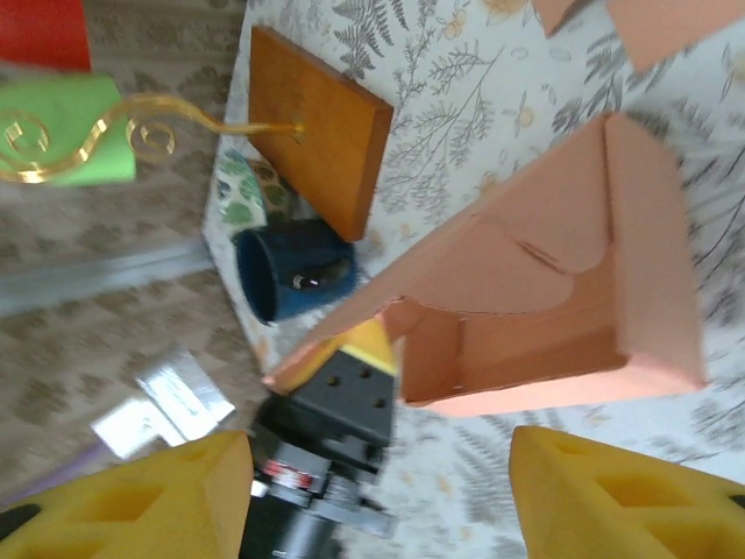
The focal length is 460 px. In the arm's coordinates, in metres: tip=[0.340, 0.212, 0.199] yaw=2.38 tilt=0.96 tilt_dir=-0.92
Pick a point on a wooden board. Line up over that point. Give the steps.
Wooden board: pixel (330, 163)
Where the gripper would land: (683, 302)
Error right in the picture ≈ -0.286 m
Error up in the picture ≈ 0.038 m
Picture right, in the arm's axes = (cos(yaw), sin(yaw)) = (cos(2.38), sin(2.38)) = (-0.724, 0.690)
Picture up, in the arm's axes = (-sin(yaw), cos(yaw)) = (-0.690, -0.724)
Move = error right · picture right + error up · picture up = -0.286 · (-0.724, 0.690) + 0.038 · (-0.690, -0.724) = (0.181, -0.225) m
Goal = tip + move = (0.340, 0.212) + (0.181, -0.225) = (0.521, -0.013) m
Distance to move = √(0.181² + (-0.225)²) = 0.289 m
Lined up to begin with (within 0.02 m)? 0.289 ≥ 0.02, so no
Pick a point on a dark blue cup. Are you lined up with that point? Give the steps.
Dark blue cup: pixel (296, 267)
Where the gripper would land: (683, 302)
Error right in the picture ≈ -0.269 m
Error up in the picture ≈ -0.042 m, ignoring height (the point only appears above the landing spot because of the viewpoint)
Picture right, in the arm's axes = (cos(yaw), sin(yaw)) = (cos(2.38), sin(2.38)) = (-0.724, 0.690)
Picture up, in the arm's axes = (-sin(yaw), cos(yaw)) = (-0.690, -0.724)
Move = error right · picture right + error up · picture up = -0.269 · (-0.724, 0.690) + (-0.042) · (-0.690, -0.724) = (0.224, -0.155) m
Goal = tip + move = (0.340, 0.212) + (0.224, -0.155) = (0.564, 0.057) m
Distance to move = √(0.224² + (-0.155)²) = 0.272 m
Lined up (within 0.02 m)? 0.272 ≥ 0.02, so no
